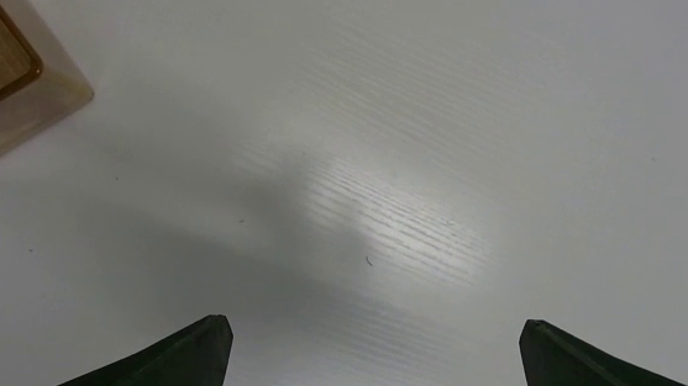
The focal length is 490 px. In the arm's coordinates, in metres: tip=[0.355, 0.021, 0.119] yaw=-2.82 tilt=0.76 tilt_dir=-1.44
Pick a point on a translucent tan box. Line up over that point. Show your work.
Translucent tan box: at (30, 83)
Going straight down, the gripper lands at: (333, 274)
Error right in the image: about -0.122 m
Error up in the image: about 0.087 m
Image right, in the arm's axes = (cos(yaw), sin(yaw)) = (cos(-2.82), sin(-2.82)) = (-0.949, -0.316)
Image up, in the arm's axes = (-sin(yaw), cos(yaw)) = (0.316, -0.949)
Move = error right * image right + error up * image up = -0.122 * (-0.949, -0.316) + 0.087 * (0.316, -0.949) = (0.143, -0.044) m
Goal = tip + move = (0.355, 0.021) + (0.143, -0.044) = (0.498, -0.023) m
Length of the move = sqrt(0.143^2 + (-0.044)^2) = 0.150 m
Already lined up (within 0.02 m)? 0.150 >= 0.02, so no
